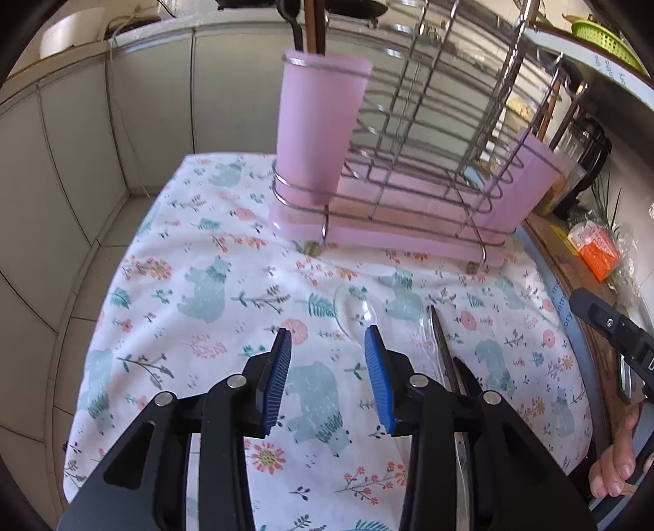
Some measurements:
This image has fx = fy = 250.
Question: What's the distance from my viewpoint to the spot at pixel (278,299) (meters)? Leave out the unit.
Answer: 0.192

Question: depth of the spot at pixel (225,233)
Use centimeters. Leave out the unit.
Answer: 21.9

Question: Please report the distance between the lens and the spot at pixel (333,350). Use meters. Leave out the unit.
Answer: 0.173

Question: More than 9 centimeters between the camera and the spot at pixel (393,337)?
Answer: yep

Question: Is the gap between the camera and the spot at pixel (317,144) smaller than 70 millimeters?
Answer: nope

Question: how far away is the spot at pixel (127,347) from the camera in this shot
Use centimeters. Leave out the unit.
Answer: 13.0

